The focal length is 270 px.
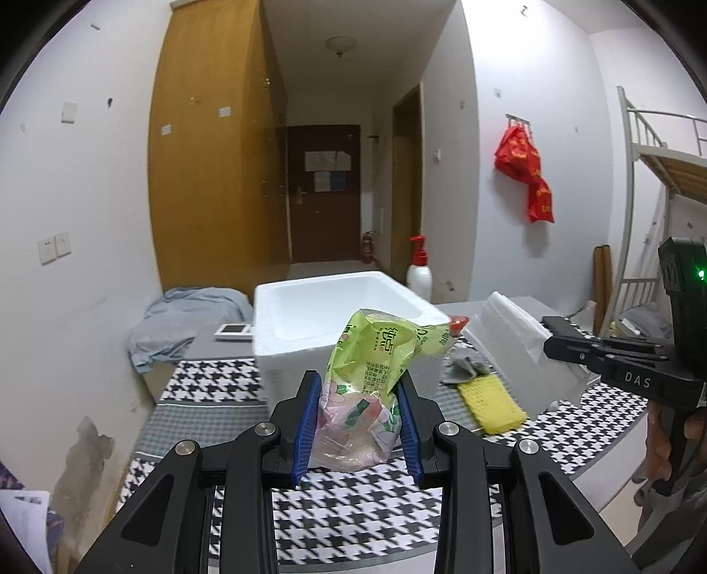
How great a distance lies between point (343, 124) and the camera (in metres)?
3.223

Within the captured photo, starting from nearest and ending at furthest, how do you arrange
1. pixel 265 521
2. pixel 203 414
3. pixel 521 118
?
pixel 265 521 < pixel 203 414 < pixel 521 118

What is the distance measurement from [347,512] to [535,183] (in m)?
1.751

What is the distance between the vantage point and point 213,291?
1332 mm

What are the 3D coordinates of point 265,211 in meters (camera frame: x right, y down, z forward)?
(-0.701, -0.746, 1.938)

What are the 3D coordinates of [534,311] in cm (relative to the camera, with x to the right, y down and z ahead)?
(48.8, 1.0, 63.1)

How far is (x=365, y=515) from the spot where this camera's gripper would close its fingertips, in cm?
18.6

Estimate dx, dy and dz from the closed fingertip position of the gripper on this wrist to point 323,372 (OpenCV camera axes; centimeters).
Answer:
(-2.5, 1.7, 8.1)

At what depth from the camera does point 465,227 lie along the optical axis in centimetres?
150.3

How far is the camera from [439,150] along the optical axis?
1.651 metres

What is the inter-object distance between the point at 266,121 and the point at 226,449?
7.668 feet

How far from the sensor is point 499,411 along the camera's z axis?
0.312 metres

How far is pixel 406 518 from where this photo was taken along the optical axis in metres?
0.203

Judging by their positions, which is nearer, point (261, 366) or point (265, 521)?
point (265, 521)

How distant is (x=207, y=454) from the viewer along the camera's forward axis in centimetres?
6.4

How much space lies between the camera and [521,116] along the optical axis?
111.8 cm

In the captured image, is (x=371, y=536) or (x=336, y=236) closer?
(x=371, y=536)

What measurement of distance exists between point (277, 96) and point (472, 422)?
3.109 meters

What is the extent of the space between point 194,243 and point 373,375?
151.6cm

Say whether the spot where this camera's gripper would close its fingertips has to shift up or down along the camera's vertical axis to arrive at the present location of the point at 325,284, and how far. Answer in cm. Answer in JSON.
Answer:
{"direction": "up", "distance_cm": 6.5}

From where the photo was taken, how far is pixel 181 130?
39.33 inches

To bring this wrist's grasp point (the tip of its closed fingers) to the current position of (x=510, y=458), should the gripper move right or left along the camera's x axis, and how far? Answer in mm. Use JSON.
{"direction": "right", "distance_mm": 46}

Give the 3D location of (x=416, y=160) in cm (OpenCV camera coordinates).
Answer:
(56.2, -134.5, 219.8)

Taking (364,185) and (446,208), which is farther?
(364,185)

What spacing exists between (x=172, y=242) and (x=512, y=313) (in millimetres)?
1598

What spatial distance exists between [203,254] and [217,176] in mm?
434

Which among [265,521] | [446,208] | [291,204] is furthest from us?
[291,204]
